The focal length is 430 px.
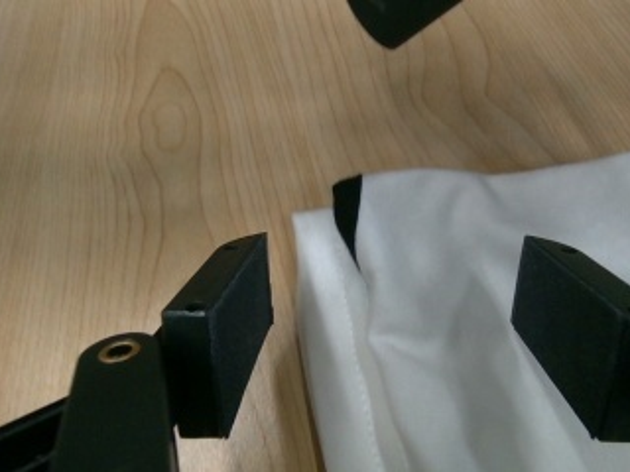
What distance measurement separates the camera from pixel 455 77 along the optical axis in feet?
0.543

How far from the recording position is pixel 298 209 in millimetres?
140

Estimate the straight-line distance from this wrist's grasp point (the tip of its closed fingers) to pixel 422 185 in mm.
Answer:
35

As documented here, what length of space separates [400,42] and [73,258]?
0.376ft

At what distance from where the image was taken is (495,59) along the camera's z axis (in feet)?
0.555

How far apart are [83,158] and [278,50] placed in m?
0.086

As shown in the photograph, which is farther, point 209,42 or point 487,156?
point 209,42

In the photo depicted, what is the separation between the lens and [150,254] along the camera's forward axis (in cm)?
13.5

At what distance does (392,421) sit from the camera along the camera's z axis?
0.102 meters

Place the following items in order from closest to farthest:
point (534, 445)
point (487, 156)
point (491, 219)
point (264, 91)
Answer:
point (534, 445) → point (491, 219) → point (487, 156) → point (264, 91)

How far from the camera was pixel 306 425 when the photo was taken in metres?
0.107

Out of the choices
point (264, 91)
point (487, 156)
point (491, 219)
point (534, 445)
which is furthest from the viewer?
point (264, 91)

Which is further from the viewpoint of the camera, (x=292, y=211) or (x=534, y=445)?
(x=292, y=211)

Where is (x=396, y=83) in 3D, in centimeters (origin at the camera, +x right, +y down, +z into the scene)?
(3.2, -6.0, 16.6)

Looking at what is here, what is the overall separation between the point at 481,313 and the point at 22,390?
123mm

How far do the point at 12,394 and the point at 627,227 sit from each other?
17.6cm

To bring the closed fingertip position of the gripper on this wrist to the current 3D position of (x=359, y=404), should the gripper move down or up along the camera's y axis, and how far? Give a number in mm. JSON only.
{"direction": "down", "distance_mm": 35}

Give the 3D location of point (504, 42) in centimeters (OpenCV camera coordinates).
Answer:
(8.1, -8.3, 17.4)

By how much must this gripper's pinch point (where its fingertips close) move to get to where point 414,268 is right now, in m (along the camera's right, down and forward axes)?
(0.009, 0.003, 0.009)

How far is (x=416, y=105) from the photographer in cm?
15.9

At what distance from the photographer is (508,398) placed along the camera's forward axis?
101 mm

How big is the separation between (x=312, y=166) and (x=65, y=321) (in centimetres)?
8.7

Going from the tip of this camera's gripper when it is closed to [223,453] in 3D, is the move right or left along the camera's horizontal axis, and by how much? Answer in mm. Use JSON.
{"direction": "left", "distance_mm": 41}

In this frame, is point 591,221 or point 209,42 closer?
point 591,221

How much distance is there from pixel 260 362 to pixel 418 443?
4.5cm

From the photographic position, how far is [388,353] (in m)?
0.111

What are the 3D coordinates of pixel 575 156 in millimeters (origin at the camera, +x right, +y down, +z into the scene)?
(92, -28, 142)
